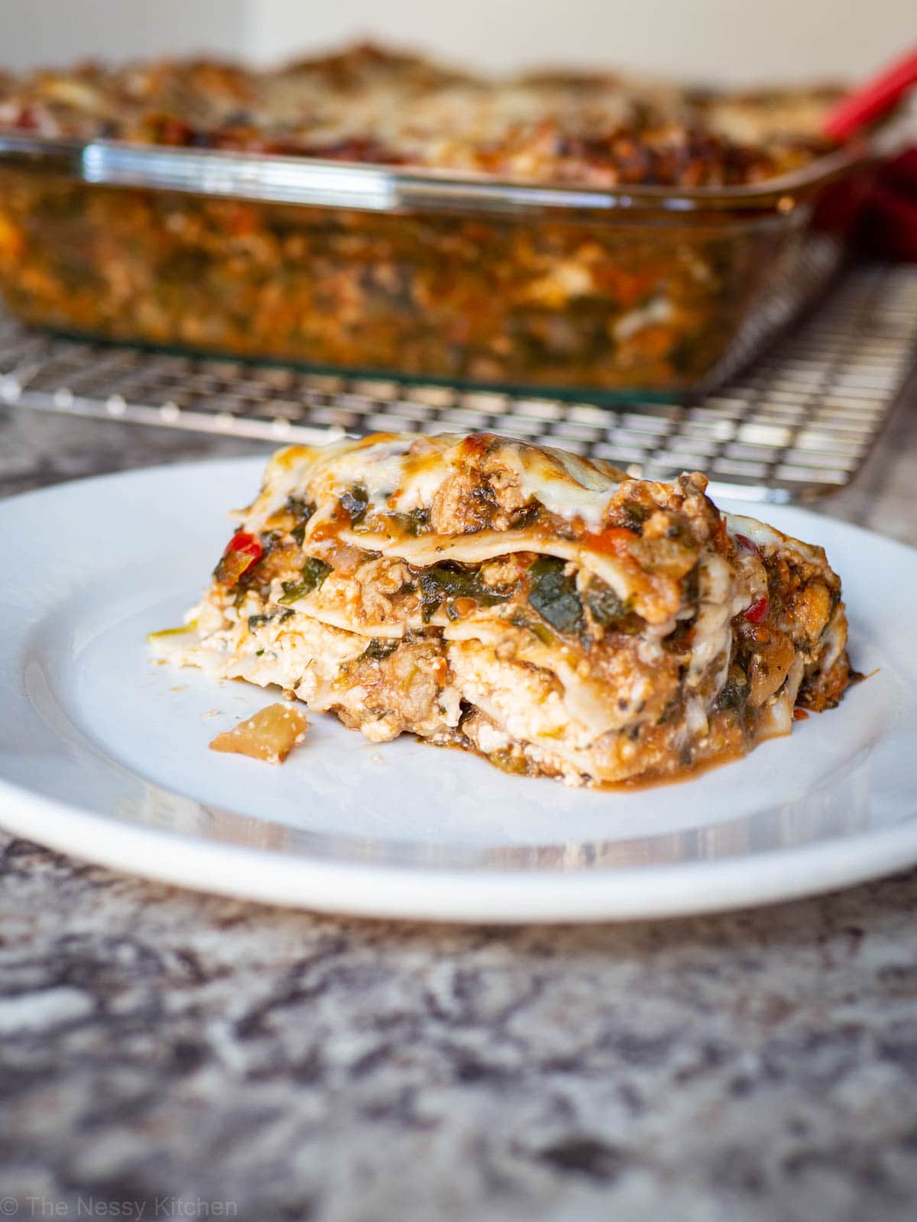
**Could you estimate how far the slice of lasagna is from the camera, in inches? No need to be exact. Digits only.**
14

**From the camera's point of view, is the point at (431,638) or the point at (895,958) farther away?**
point at (431,638)

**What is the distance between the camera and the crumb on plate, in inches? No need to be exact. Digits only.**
14

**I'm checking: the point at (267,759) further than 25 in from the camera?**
No.

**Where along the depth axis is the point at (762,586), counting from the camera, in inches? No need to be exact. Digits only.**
14

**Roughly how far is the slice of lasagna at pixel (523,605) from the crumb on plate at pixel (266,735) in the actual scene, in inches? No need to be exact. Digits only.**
2

